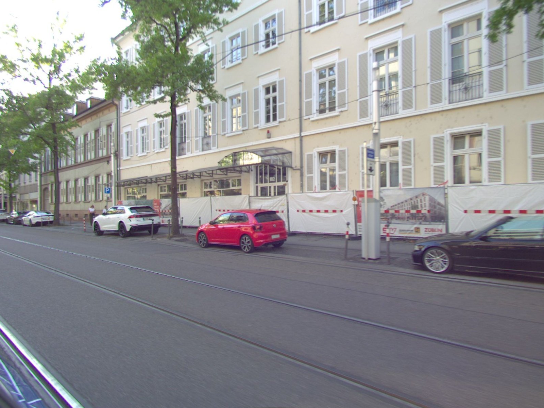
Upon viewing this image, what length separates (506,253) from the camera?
671 centimetres

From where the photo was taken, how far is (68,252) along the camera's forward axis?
12.4 metres

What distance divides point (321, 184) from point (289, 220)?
91.1 inches

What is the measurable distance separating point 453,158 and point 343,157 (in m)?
4.43

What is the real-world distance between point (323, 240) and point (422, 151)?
5.22m

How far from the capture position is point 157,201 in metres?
24.5

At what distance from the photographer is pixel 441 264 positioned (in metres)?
7.62

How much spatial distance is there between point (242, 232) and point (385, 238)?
199 inches

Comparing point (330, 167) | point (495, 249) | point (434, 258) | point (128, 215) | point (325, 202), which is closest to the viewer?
point (495, 249)

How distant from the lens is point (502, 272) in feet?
22.5

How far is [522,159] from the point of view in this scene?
10.8m

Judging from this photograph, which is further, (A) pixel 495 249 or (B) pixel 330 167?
(B) pixel 330 167

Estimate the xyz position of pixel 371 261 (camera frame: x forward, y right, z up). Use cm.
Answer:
(925, 272, -153)

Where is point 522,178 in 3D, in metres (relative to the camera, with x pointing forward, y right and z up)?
(10.80, 8.05, 0.80)

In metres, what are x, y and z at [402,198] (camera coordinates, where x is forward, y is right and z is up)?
(12.59, 4.84, 0.22)

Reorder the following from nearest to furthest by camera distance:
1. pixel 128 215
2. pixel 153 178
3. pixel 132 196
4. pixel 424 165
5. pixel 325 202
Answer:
1. pixel 424 165
2. pixel 325 202
3. pixel 128 215
4. pixel 153 178
5. pixel 132 196

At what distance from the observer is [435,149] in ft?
41.1

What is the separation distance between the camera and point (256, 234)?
11.4 m

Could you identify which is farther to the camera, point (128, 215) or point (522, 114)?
point (128, 215)

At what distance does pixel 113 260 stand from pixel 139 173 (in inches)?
765

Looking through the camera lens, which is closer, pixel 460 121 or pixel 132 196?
pixel 460 121

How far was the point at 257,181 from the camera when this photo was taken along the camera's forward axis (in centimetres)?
1921

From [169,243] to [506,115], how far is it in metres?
13.8
